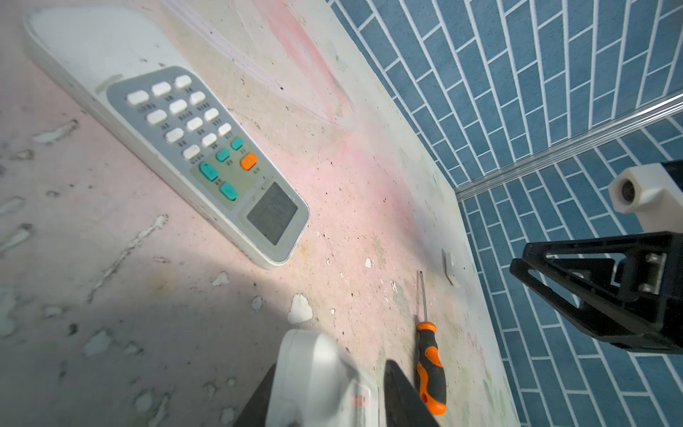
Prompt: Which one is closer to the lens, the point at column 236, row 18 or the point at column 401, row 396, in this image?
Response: the point at column 401, row 396

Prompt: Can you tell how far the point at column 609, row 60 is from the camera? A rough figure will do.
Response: 483 mm or so.

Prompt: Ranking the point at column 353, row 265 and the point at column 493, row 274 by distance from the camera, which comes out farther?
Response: The point at column 493, row 274, I'd say.

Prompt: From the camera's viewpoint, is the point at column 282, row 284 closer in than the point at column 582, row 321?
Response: Yes

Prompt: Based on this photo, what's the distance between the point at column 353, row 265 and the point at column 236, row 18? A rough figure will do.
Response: About 221 mm.

